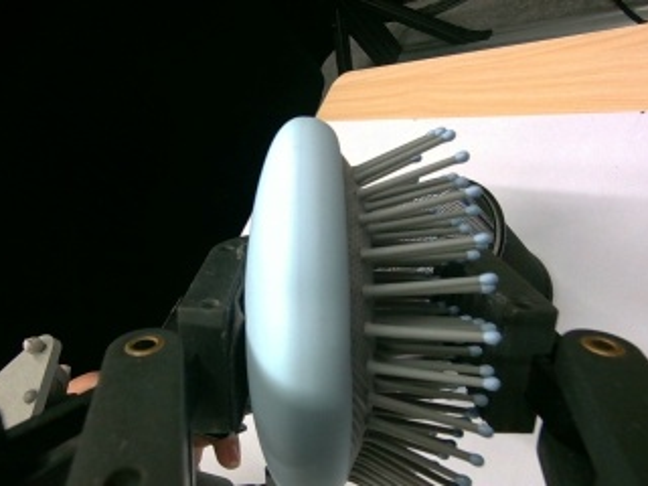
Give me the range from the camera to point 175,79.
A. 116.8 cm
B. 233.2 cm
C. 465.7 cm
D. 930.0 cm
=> A
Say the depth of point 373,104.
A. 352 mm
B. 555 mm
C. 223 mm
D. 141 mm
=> B
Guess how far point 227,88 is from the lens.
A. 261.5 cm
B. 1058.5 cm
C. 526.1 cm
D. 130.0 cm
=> D
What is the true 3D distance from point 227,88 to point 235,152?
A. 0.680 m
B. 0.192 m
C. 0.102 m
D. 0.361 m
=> B
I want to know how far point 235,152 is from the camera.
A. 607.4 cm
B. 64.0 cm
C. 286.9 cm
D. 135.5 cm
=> D
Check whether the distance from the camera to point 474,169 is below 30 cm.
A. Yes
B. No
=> B
